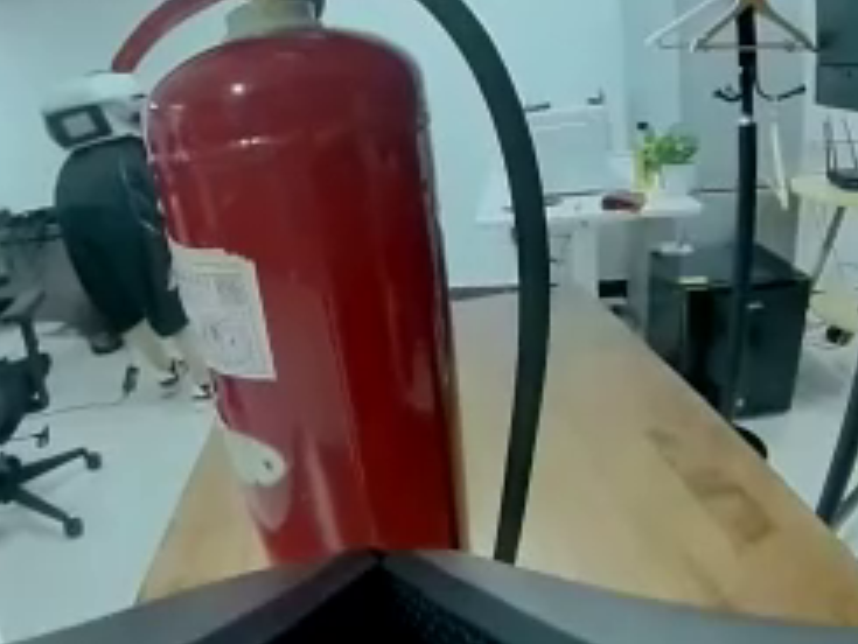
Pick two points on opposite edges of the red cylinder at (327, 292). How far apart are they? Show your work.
Physical size ~ 10.8 cm
Edges: (188, 309), (442, 279)
Size in pixels = sqrt((442 - 188)**2 + (309 - 279)**2) = 256 px
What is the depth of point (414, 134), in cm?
20.8
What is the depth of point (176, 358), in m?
2.283
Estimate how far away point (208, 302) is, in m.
0.210
